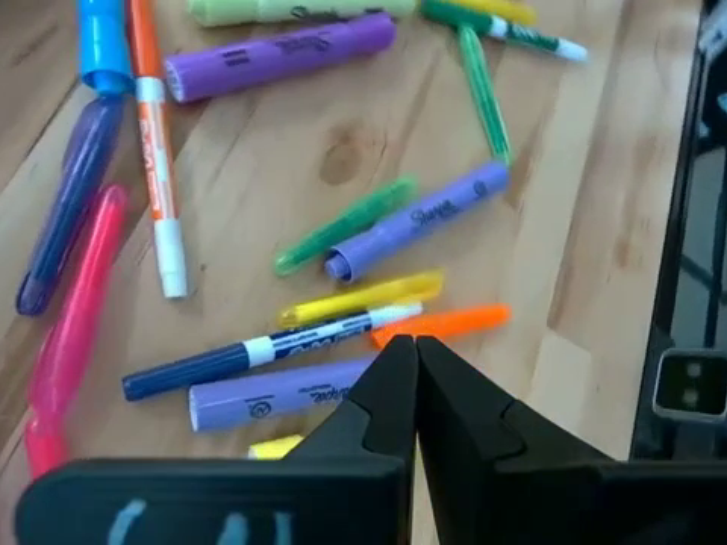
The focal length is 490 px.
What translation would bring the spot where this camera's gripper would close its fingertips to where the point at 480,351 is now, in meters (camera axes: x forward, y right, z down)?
(0.157, 0.051, 0.023)

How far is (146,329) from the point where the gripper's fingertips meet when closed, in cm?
12.9

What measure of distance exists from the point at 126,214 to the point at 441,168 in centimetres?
16.1

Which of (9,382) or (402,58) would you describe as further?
(402,58)

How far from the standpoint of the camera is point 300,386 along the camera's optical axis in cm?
20.2

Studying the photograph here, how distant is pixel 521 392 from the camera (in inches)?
10.80

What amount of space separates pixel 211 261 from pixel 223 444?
0.075 metres

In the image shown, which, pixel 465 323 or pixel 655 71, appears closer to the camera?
pixel 465 323

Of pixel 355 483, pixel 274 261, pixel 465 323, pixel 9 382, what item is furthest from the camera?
pixel 465 323

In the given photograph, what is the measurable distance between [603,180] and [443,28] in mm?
153

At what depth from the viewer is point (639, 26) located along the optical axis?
393mm

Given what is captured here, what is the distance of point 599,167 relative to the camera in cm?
33.8

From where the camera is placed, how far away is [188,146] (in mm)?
212

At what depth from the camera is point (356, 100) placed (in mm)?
254

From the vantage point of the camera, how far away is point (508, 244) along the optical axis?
28.7cm

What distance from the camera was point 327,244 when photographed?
22.8 cm

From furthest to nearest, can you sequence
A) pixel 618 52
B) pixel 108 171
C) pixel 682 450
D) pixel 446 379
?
pixel 618 52, pixel 682 450, pixel 108 171, pixel 446 379

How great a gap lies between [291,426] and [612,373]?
0.709ft

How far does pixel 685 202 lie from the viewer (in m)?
0.382

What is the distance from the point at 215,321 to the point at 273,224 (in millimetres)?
50

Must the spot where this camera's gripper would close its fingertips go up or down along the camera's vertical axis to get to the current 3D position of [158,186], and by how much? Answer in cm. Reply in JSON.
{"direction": "up", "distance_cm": 5.4}

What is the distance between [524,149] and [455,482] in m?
0.273

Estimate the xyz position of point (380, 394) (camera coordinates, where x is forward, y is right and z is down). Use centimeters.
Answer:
(7.5, 0.3, 1.9)

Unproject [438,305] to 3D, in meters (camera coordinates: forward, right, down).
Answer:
(0.258, 0.040, 0.017)

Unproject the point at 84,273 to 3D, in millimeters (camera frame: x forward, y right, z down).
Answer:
(180, -101, 0)

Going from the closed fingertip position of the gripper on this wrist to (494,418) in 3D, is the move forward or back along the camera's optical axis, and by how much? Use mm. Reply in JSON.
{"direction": "back", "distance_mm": 41}

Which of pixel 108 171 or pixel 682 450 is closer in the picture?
pixel 108 171
